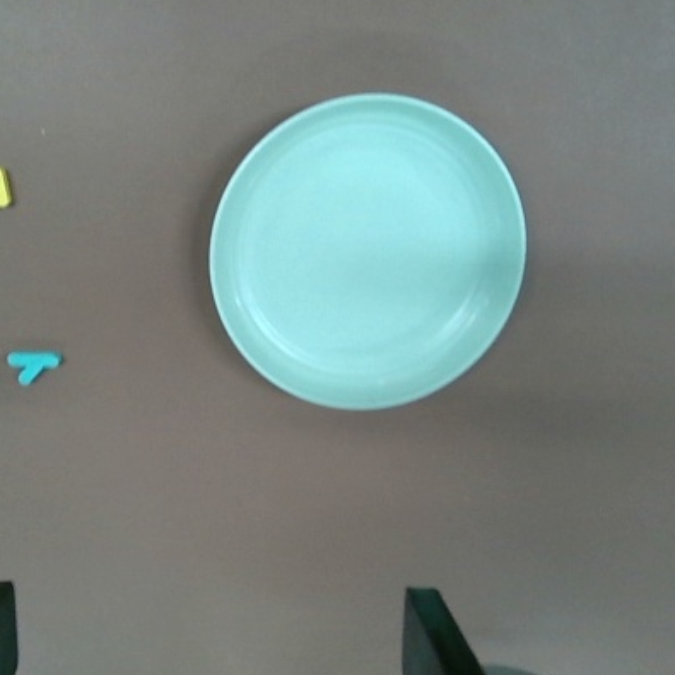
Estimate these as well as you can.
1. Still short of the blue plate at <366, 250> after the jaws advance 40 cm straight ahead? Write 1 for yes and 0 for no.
0
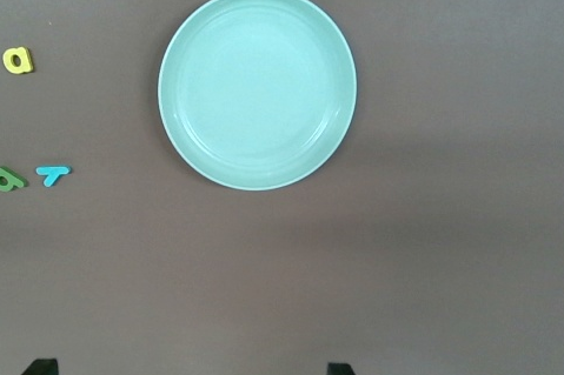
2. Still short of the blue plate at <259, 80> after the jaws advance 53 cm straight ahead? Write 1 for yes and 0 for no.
0
